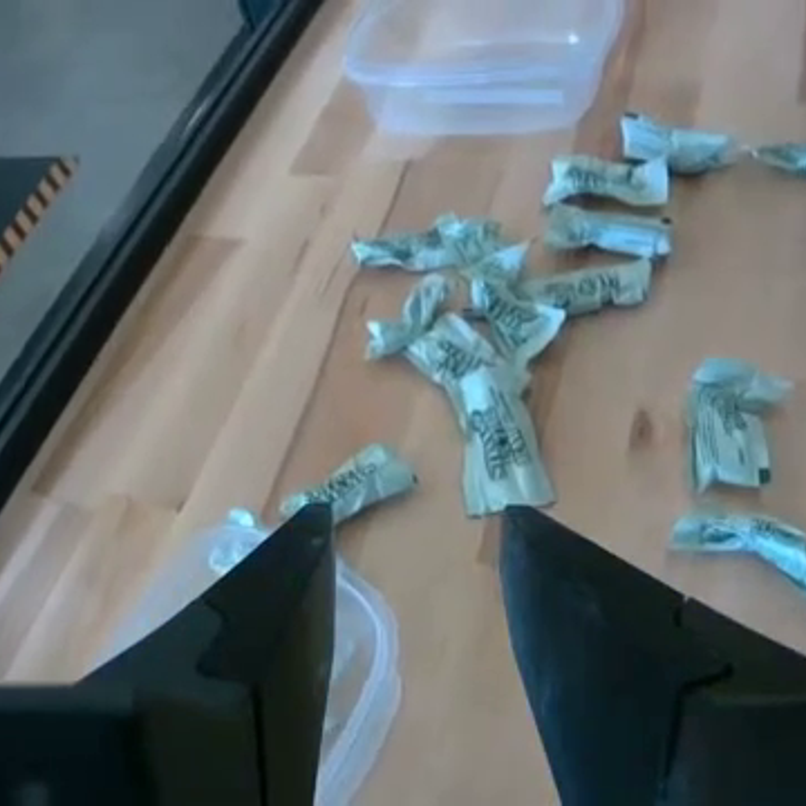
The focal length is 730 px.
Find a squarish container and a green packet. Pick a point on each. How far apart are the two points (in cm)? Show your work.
Squarish container: pixel (433, 92), depth ~ 38.8 cm
Green packet: pixel (728, 533), depth ~ 24.1 cm
Offset across the image ~ 22.7 cm
Depth offset = 38.8 - 24.1 = 14.7 cm
Straight-line distance = sqrt(offset across the image**2 + depth offset**2) = sqrt(22.7**2 + 14.7**2) = 27.0 cm
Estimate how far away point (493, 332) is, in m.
0.318
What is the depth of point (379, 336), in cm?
32.9
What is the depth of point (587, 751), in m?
0.076
